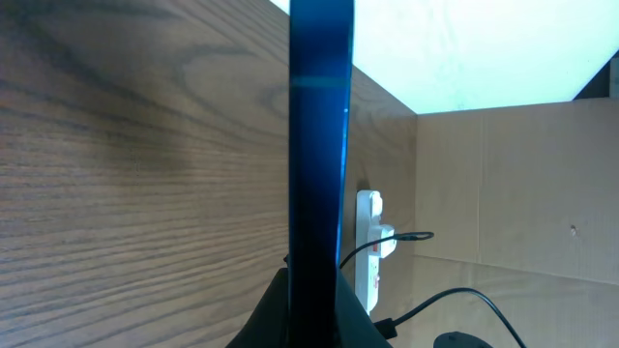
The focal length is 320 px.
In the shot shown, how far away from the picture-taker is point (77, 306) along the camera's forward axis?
0.595 feet

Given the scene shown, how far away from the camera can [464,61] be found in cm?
49.5

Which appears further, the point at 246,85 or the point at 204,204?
the point at 246,85

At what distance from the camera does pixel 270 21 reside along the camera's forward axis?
329mm

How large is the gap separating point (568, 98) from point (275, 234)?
75.1 cm

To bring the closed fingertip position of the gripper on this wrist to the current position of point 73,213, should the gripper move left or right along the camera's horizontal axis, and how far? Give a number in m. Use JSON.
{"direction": "left", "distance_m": 0.136}

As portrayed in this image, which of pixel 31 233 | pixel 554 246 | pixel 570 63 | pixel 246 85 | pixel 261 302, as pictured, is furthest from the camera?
pixel 554 246

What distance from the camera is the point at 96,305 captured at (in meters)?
0.190

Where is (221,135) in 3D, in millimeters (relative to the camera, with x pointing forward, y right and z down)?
(275, -78, -34)

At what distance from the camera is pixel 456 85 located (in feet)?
2.062

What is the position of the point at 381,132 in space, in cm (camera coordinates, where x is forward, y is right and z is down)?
(64.9, 14.4, -8.6)

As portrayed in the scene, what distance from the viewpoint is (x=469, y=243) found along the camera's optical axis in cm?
84.6

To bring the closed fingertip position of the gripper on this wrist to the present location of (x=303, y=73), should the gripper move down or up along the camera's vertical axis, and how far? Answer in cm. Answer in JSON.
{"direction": "up", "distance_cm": 5.1}

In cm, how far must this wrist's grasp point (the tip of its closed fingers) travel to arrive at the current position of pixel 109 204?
16.2

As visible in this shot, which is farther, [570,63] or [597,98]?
[597,98]

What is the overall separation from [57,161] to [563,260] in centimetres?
94.8

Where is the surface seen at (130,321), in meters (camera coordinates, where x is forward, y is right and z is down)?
(0.208, -0.122, 0.098)

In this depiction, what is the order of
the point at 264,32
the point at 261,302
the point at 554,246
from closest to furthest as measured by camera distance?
the point at 261,302 → the point at 264,32 → the point at 554,246

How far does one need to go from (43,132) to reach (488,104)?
2.817 feet

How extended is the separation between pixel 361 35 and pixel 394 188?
16.03 inches

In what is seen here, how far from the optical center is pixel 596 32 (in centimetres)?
39.4

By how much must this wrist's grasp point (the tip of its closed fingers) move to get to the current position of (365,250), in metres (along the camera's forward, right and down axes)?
(0.427, 0.089, 0.093)

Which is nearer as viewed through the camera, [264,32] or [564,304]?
[264,32]

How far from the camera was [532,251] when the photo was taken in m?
0.767

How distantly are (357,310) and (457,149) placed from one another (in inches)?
34.84

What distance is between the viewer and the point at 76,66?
179 millimetres

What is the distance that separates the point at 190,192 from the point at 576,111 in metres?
0.855
